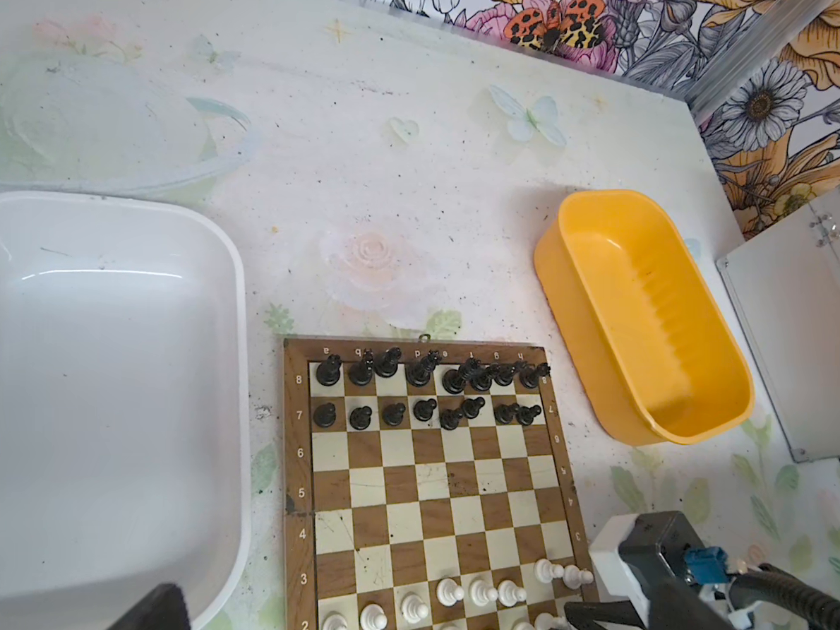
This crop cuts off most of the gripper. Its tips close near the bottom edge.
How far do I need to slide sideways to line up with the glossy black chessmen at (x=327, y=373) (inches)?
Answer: left 2.6
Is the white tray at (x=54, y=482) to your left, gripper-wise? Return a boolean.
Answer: true
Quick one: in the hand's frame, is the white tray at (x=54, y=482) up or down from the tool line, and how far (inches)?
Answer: down 4.5
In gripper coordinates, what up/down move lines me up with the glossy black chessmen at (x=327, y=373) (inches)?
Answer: down 3.5
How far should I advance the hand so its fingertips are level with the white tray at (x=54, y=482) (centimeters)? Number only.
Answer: 16.4
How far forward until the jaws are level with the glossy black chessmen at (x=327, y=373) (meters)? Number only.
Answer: 0.245
